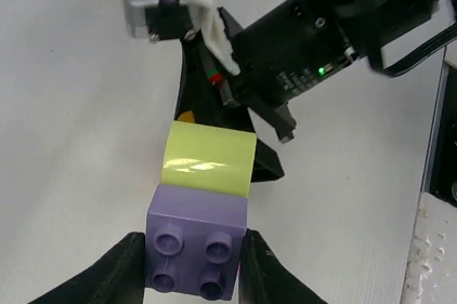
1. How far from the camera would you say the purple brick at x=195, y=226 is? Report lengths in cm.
about 13.0 centimetres
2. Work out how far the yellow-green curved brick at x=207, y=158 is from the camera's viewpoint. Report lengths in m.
about 0.147 metres
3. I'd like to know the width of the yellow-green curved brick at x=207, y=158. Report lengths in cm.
about 3.0 centimetres
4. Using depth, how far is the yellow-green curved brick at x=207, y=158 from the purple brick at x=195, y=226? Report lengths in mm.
about 28 millimetres
